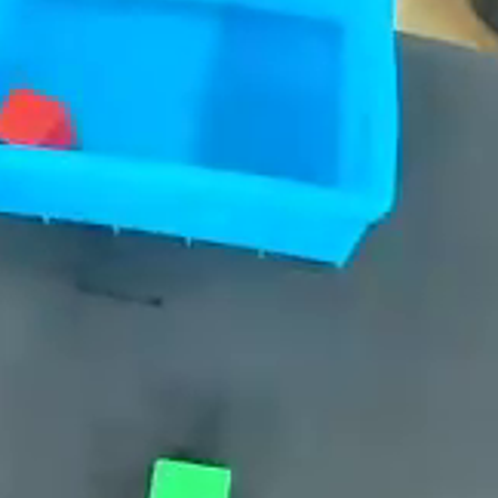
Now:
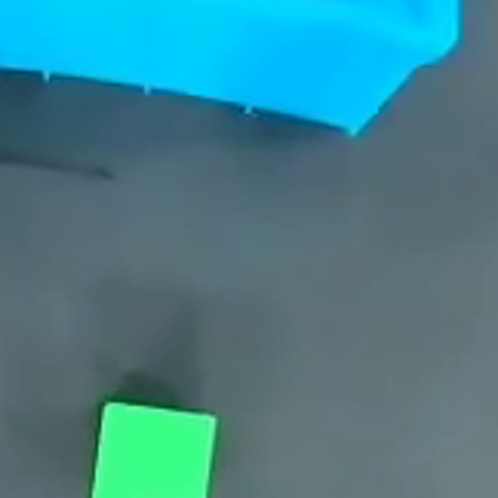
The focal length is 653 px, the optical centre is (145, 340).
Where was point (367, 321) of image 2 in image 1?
[348, 405]
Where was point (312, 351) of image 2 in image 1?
[306, 428]
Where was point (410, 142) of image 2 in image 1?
[383, 270]
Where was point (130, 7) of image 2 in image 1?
[171, 189]
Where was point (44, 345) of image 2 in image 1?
[114, 423]
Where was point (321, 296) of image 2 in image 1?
[313, 388]
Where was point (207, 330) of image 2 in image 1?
[230, 413]
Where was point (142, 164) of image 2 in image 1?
[185, 295]
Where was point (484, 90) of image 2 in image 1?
[446, 223]
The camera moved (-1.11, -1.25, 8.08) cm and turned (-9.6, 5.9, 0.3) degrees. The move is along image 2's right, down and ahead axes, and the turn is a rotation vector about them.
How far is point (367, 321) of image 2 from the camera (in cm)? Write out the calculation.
Same point in image 1: (348, 405)
Lens distortion: too large to triangulate
Depth ≈ 19.8 cm
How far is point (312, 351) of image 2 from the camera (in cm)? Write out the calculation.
Same point in image 1: (306, 428)
Lens distortion: small
With the camera's turn undone = (306, 428) rotated by (9.6, -5.9, -0.3) degrees = (235, 317)
Parallax in x = 235 - 312 = -77 px
Pixels from centre = 235 - 145 = 90 px
Depth = (focal length × move right - pixels from centre × move ahead) / parallax = (653 × (-1.11) - 90 × 8.08) / (-77) = (-724.83 - 727.2) / (-77) = -1452.03 / (-77) = 18.9 cm
